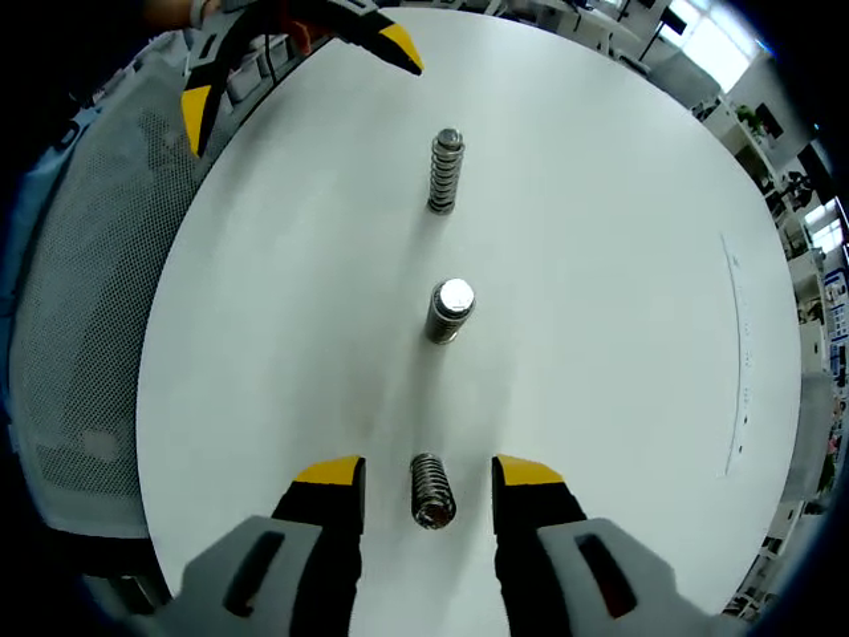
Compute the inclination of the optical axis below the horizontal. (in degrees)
77
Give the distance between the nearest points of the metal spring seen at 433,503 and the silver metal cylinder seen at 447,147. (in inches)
5.4
